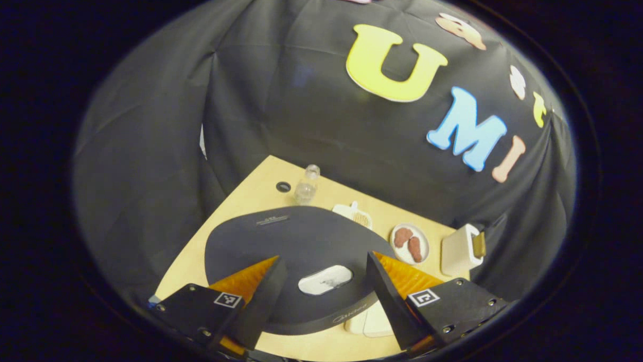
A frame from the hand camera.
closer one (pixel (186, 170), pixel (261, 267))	Pixel (261, 267)
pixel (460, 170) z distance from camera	60 cm
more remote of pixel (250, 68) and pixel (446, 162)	Pixel (446, 162)
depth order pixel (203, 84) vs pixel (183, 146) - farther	Pixel (183, 146)
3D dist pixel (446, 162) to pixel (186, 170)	121 cm
